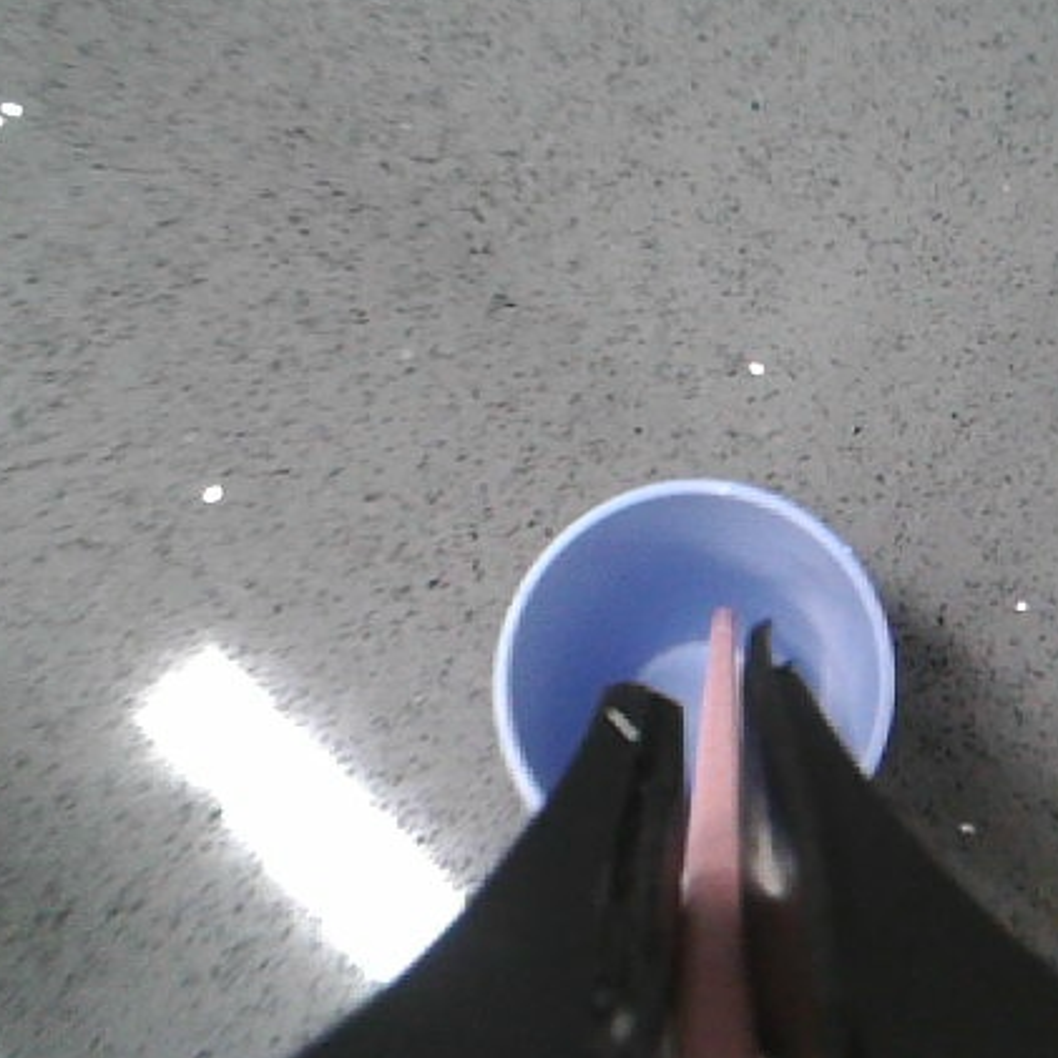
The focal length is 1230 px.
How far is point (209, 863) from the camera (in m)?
0.333
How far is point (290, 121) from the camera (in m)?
0.414
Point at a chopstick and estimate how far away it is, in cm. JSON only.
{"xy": [714, 815], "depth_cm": 9.7}
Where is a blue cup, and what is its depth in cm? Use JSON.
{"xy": [599, 609], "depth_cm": 28.3}
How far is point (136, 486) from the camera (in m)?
0.371
